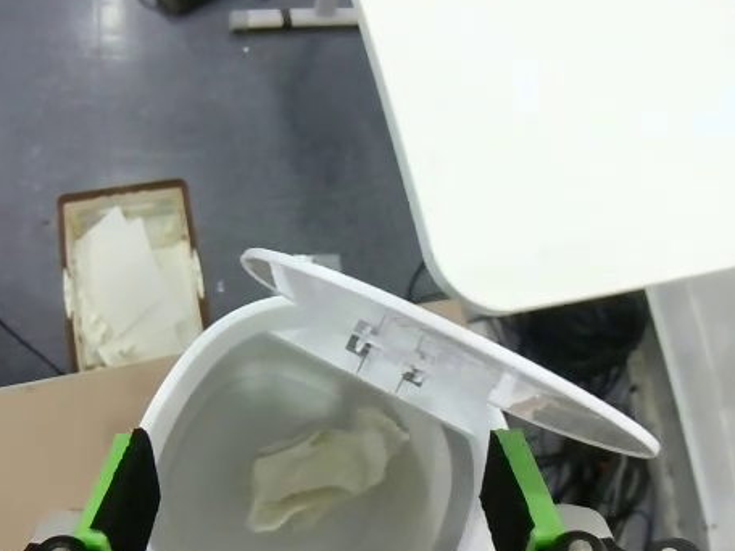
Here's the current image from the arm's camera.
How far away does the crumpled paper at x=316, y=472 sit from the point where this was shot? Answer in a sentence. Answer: Relative to the camera, the crumpled paper at x=316, y=472 sits at a depth of 9.1 in.
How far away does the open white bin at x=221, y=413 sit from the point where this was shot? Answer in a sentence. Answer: Relative to the camera, the open white bin at x=221, y=413 sits at a depth of 8.4 in.
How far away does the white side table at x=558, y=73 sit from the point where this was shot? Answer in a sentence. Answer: Relative to the camera, the white side table at x=558, y=73 sits at a depth of 18.8 in.
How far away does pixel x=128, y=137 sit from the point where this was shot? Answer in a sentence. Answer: Relative to the camera, pixel x=128, y=137 sits at a depth of 49.5 in.
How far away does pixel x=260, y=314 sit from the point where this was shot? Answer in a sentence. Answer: Relative to the camera, pixel x=260, y=314 sits at a depth of 7.8 in.
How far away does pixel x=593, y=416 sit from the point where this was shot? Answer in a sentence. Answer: Relative to the camera, pixel x=593, y=416 sits at a depth of 4.1 in.
